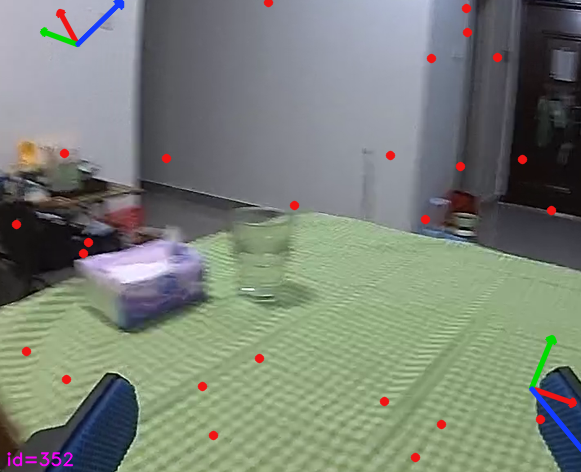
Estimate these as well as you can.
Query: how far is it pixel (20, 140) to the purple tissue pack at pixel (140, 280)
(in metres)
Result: Approximately 2.3 meters.
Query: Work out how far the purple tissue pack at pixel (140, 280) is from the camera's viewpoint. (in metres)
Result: Looks like 0.6 meters.
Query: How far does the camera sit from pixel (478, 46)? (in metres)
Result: It's about 3.7 meters away.
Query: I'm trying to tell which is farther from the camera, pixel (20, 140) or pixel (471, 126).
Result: It's pixel (471, 126).
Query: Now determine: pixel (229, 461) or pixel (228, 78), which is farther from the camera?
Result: Pixel (228, 78) is deeper.
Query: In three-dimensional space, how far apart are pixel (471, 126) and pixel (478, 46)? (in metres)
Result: The distance is about 0.7 meters.
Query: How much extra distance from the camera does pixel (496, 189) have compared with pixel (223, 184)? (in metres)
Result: Pixel (496, 189) sits 0.8 meters further back.
